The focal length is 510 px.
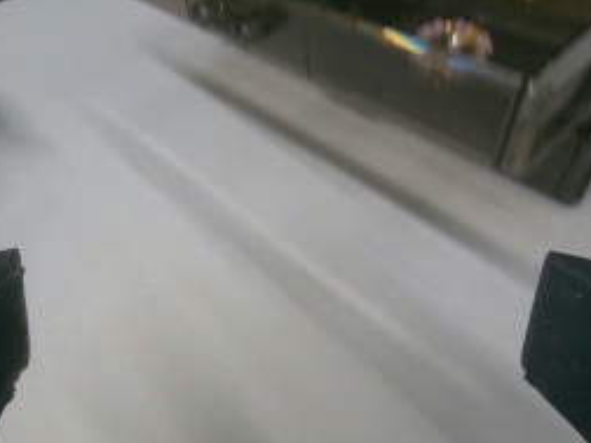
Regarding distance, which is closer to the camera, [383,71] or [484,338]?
[383,71]

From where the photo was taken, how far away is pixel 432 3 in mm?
217

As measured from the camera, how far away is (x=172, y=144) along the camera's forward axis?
0.905 ft

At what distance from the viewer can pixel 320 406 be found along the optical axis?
0.176 m

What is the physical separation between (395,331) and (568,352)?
4.42 inches

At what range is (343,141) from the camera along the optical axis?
0.270m

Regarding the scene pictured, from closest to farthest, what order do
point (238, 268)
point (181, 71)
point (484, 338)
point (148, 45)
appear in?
point (484, 338)
point (238, 268)
point (181, 71)
point (148, 45)

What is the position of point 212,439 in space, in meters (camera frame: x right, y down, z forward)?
(-0.028, 0.074, 0.169)

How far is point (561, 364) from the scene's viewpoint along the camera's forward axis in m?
0.087

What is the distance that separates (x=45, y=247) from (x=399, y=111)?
169 mm

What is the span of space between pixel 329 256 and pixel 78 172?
144 millimetres

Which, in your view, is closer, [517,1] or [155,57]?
[517,1]

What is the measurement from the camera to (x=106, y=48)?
1.154 ft

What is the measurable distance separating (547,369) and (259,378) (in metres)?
0.113

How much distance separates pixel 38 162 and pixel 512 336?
0.245 metres

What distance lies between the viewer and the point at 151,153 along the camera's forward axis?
0.271 m

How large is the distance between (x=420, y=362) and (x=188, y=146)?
0.161 metres

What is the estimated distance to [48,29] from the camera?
0.379 m

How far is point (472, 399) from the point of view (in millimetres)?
178

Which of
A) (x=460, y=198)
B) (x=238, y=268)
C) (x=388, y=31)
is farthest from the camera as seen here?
(x=460, y=198)

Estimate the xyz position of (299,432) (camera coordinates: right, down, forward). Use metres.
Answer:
(0.001, 0.071, 0.170)

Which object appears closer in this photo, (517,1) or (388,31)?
(388,31)

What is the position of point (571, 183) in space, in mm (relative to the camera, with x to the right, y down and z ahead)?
(111, -15, 227)
